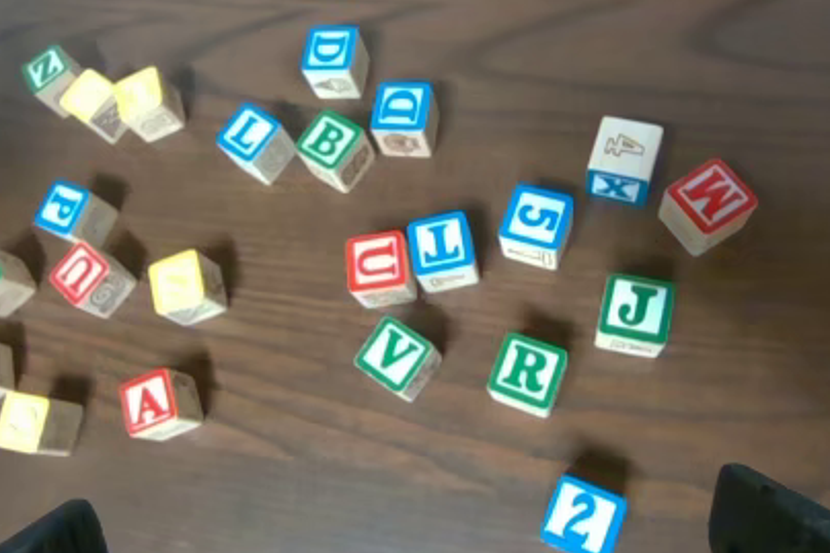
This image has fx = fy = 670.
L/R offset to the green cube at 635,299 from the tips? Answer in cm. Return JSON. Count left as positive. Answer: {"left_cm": -11.4}
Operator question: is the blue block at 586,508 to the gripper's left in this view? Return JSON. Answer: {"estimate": false}
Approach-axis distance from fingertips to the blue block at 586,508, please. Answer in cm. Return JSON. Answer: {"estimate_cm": 15.1}
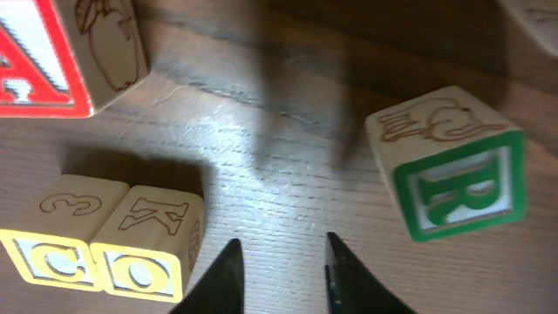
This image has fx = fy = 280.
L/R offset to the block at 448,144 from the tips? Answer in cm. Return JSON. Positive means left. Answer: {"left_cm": -4.2}
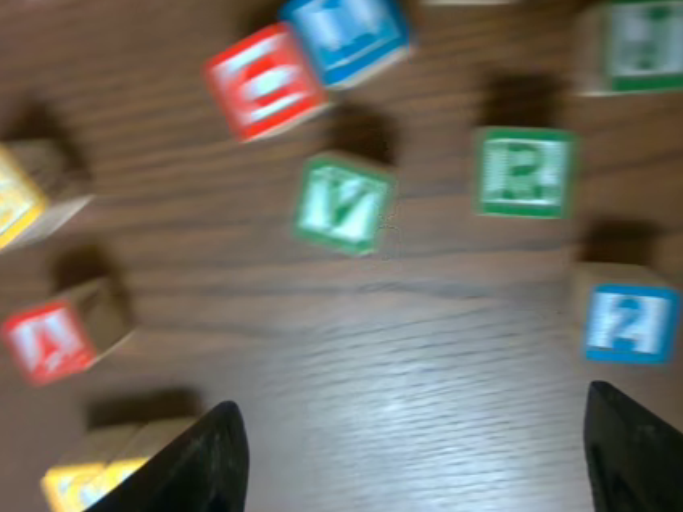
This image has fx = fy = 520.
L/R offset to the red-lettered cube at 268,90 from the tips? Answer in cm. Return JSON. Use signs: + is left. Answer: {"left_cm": 4.6}
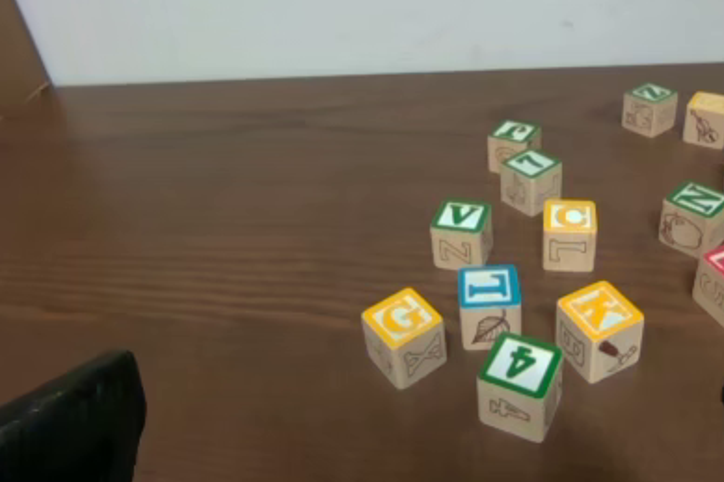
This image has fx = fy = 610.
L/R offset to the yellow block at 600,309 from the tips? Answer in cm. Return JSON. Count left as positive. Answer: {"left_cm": -8.1}
